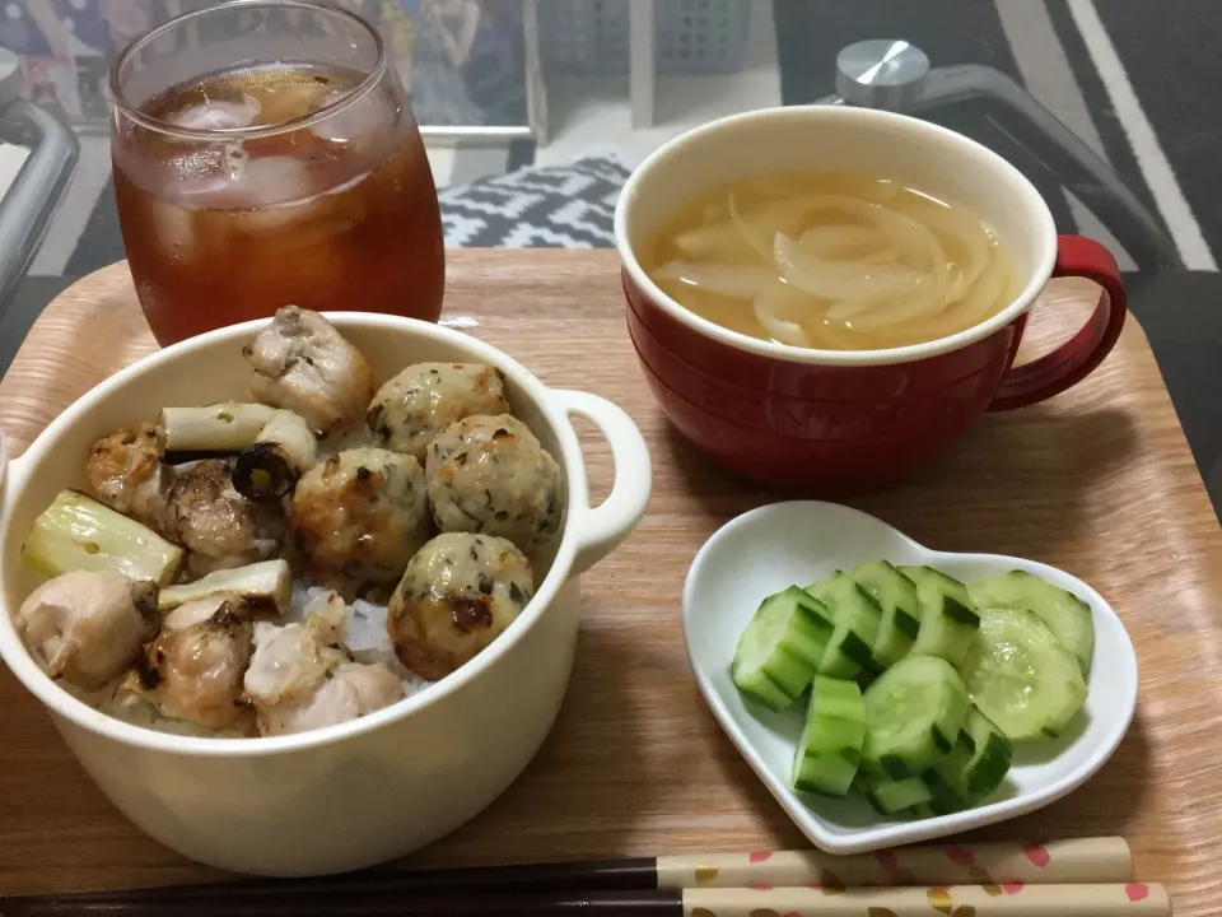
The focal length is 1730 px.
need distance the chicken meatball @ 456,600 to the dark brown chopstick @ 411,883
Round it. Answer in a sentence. The real-world distance between the chicken meatball @ 456,600 and the dark brown chopstick @ 411,883 is approximately 6 cm.
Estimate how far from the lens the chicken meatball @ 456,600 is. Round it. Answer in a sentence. The range from the camera to the chicken meatball @ 456,600 is 34 cm.
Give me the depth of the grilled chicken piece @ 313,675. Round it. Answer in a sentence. The distance from the camera to the grilled chicken piece @ 313,675 is 34 cm.
